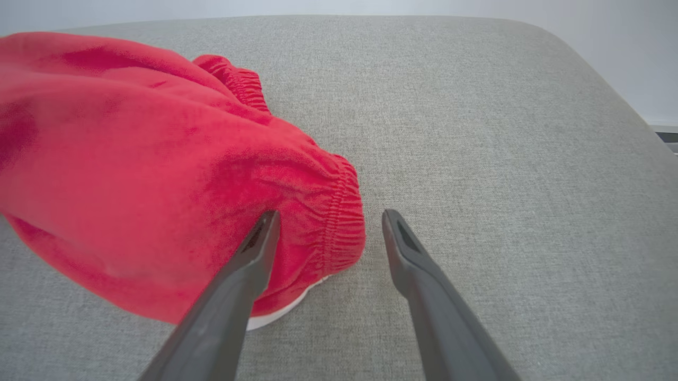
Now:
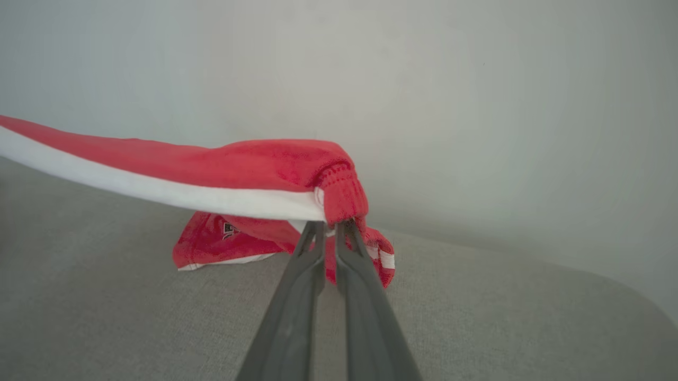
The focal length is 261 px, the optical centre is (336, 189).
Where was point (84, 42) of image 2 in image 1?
out of view
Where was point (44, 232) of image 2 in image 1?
out of view
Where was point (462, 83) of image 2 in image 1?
out of view
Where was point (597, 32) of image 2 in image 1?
out of view
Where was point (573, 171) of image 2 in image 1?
out of view
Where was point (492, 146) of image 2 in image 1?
out of view
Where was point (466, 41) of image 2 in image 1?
out of view
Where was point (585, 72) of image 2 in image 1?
out of view
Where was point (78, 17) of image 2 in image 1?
out of view
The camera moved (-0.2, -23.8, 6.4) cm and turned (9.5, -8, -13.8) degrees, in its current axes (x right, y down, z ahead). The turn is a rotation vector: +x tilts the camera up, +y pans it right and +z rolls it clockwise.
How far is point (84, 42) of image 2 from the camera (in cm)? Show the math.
In image 1: out of view, so can't triangulate
Depth by eye ~ 38.3 cm
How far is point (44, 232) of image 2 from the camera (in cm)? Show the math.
In image 1: out of view, so can't triangulate
Depth by eye ~ 27.7 cm
